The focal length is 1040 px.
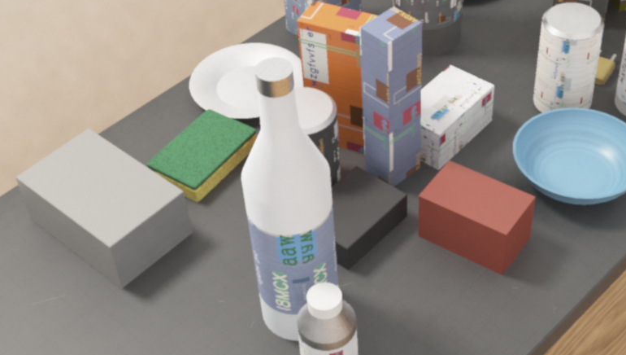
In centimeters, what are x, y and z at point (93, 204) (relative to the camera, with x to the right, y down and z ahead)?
(-22.2, 2.8, 105.1)

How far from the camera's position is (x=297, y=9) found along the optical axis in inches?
50.88

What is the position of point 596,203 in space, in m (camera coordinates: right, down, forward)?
(0.291, 0.026, 1.063)

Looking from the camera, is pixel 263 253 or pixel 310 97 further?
pixel 310 97

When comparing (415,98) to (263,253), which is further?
(415,98)

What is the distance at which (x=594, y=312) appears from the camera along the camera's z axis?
69.58 inches

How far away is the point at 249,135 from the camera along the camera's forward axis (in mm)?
1169

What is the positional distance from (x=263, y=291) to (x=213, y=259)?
0.400 ft

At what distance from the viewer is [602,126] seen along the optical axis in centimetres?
114.1

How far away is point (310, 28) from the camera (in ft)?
3.537

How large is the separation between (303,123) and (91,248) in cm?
24.8

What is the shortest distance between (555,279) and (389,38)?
28.9 centimetres

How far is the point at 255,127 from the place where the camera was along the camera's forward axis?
1215mm

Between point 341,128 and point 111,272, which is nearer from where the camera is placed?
point 111,272

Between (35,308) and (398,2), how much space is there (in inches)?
21.94

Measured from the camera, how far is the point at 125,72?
5.178 ft

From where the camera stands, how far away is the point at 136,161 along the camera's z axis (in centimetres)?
109.3
